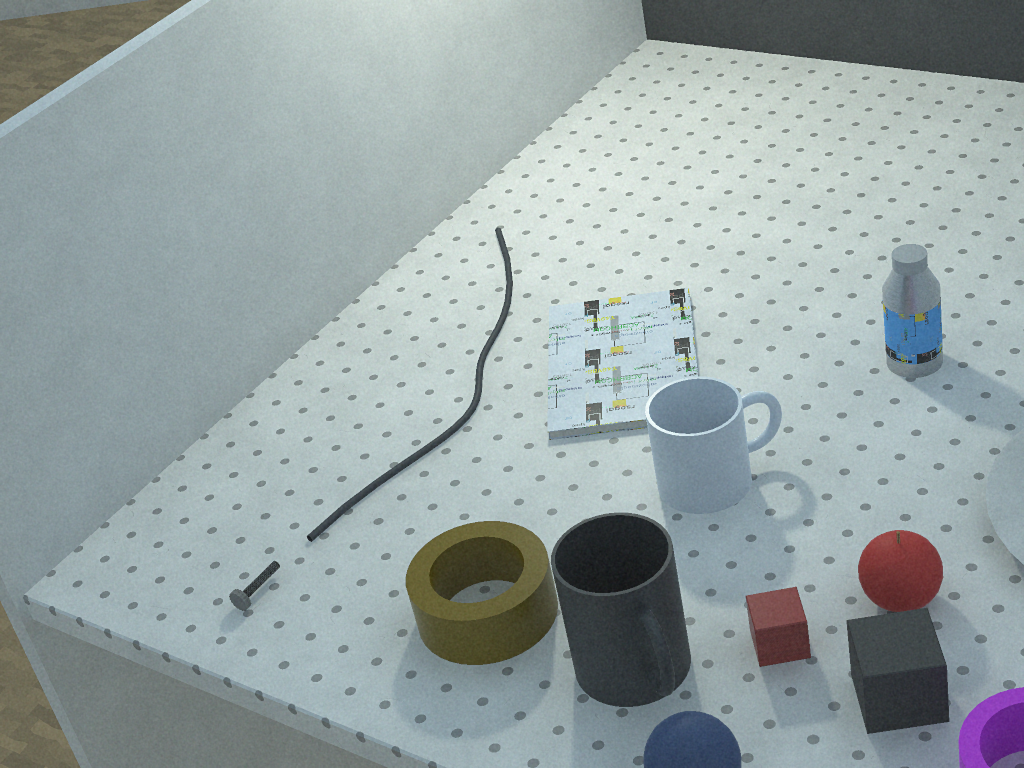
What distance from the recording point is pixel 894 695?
118.4 cm

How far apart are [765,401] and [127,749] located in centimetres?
70.7

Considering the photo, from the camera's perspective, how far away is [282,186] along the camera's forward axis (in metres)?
1.665

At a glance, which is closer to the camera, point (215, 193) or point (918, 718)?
point (918, 718)

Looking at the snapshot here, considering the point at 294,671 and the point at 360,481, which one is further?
the point at 360,481

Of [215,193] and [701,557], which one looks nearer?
[701,557]

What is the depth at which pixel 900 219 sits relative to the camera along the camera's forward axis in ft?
5.682

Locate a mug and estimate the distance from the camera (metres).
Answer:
(708, 456), 1.390 metres

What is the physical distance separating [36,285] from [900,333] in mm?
741

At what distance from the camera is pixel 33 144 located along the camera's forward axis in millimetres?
1404

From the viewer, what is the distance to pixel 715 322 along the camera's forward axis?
5.395 ft

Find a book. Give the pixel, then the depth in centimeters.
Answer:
(615, 360), 160.6 centimeters

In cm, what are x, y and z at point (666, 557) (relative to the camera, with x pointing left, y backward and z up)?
(-11.3, -126.1, -12.7)

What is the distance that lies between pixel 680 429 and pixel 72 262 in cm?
53.8

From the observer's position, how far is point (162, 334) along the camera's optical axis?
1.572 metres

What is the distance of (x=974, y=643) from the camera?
49.48 inches

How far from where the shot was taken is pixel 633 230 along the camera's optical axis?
5.926 ft

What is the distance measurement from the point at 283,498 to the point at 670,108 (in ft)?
2.441

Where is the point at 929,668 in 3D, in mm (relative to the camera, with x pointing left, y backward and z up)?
(-284, -1170, -194)
